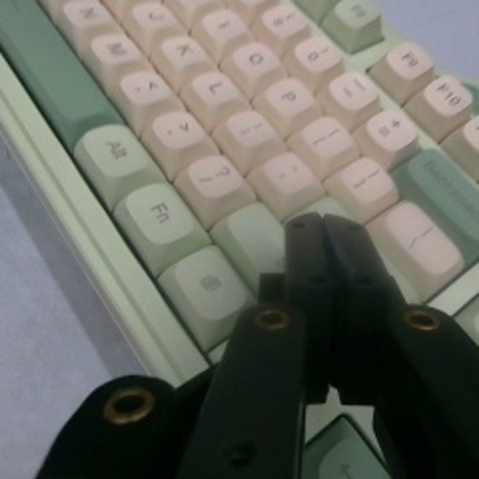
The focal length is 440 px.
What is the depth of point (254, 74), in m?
0.142
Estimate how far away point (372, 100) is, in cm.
14.1
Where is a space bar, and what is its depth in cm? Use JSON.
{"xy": [70, 100], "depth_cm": 12.5}
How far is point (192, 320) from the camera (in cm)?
10.5
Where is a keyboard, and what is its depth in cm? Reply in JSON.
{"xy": [204, 118], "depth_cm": 13.3}
